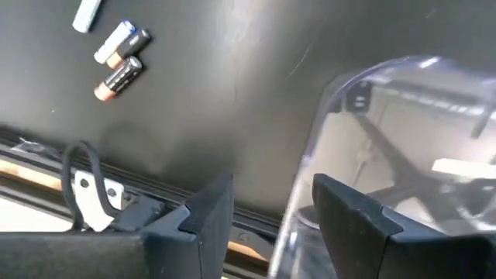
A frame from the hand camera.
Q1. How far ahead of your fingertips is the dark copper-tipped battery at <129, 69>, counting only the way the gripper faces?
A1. approximately 13.0 cm

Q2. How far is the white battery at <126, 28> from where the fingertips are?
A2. approximately 18.7 cm

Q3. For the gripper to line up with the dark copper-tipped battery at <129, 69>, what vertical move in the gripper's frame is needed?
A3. 4.1 cm up

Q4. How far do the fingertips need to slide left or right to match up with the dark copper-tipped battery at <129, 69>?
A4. 11.6 cm to the left

